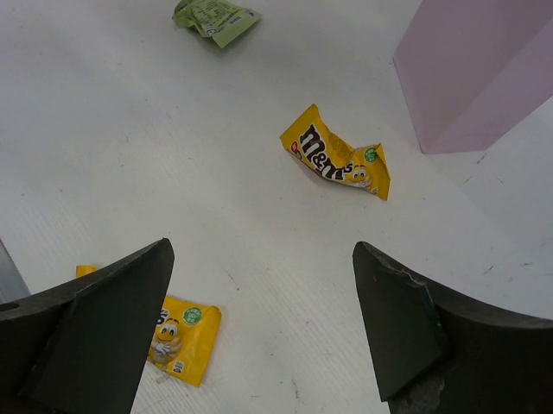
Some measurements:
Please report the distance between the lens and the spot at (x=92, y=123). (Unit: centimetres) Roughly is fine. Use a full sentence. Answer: Seen from the camera, the spot at (x=92, y=123) lies at a depth of 38 cm.
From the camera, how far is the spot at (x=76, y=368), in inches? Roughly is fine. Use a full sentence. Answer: The spot at (x=76, y=368) lies at roughly 3 in from the camera.
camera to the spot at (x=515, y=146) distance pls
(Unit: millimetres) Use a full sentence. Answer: The estimated depth of the spot at (x=515, y=146) from the camera is 405 mm.
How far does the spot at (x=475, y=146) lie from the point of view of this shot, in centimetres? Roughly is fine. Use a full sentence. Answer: The spot at (x=475, y=146) lies at roughly 39 cm from the camera.
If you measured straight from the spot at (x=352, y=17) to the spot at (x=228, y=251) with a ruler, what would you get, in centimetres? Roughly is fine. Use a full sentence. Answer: The spot at (x=352, y=17) and the spot at (x=228, y=251) are 37 cm apart.
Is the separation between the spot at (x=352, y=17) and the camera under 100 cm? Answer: Yep
